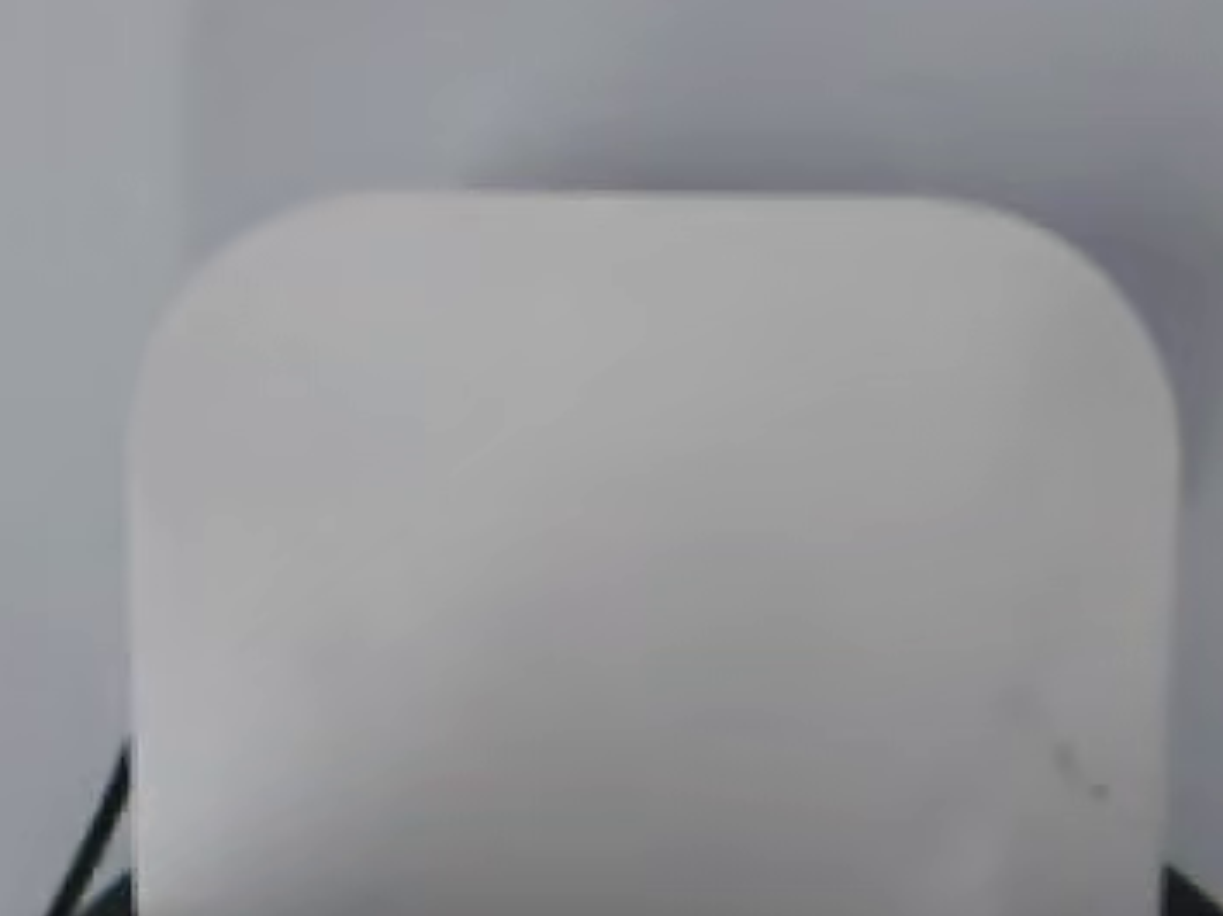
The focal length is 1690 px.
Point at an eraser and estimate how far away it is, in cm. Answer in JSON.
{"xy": [647, 744], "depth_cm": 9.8}
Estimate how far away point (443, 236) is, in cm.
9.6
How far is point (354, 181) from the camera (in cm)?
13.6
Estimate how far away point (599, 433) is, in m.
0.097
